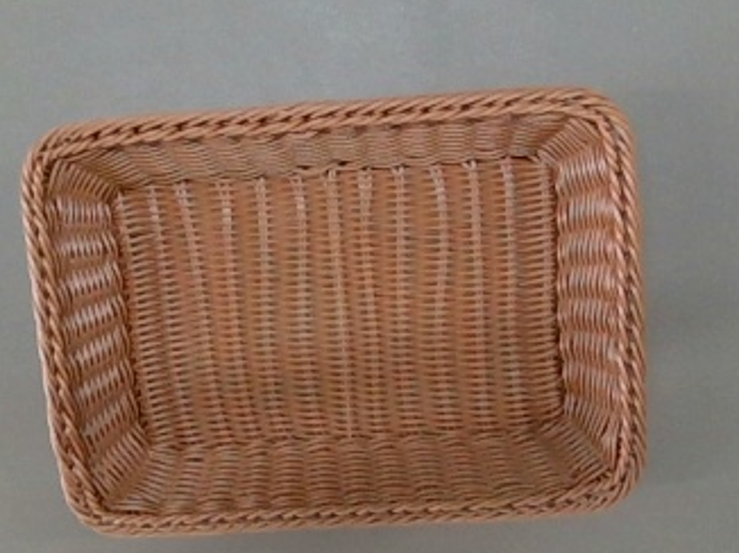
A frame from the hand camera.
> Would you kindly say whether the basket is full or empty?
The basket is empty.
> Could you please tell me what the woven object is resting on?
It is resting on a plain grey surface.
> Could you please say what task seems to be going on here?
No task is clearly under way, as the photo only shows a woven container viewed from above with nothing acting on it.
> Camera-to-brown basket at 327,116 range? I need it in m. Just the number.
0.49
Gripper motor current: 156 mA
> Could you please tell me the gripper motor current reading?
The gripper motor current is 156 mA.
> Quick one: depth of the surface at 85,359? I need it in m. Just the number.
0.52
